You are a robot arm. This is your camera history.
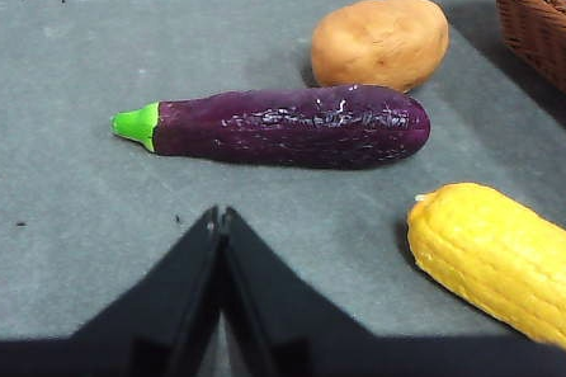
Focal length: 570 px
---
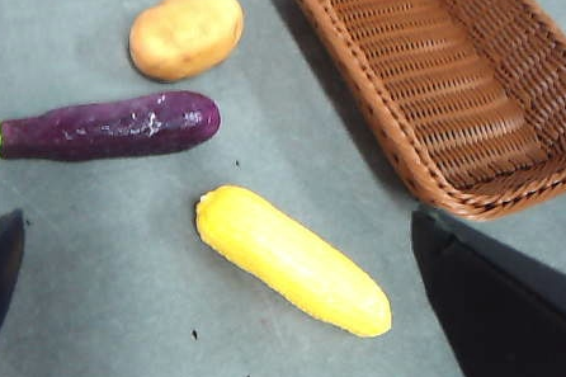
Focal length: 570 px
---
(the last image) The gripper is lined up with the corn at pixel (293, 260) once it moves 4.4 cm right and 13.2 cm down.
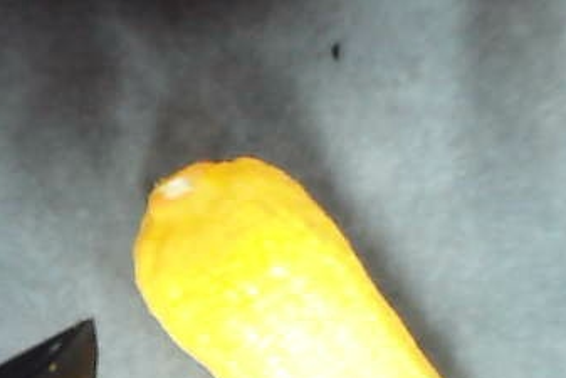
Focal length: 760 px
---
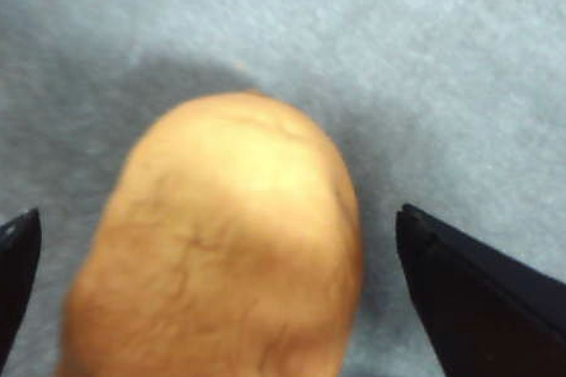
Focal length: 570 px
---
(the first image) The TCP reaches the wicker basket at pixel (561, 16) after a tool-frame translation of 20.3 cm right, 0.3 cm up and 22.8 cm forward.
